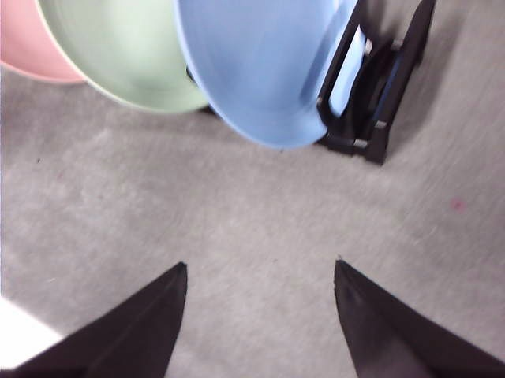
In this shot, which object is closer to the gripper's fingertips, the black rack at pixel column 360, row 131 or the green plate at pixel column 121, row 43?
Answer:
the black rack
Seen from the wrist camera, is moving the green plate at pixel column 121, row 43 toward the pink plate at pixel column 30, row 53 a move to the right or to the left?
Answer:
left
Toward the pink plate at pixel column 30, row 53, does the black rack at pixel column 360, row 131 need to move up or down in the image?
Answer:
up
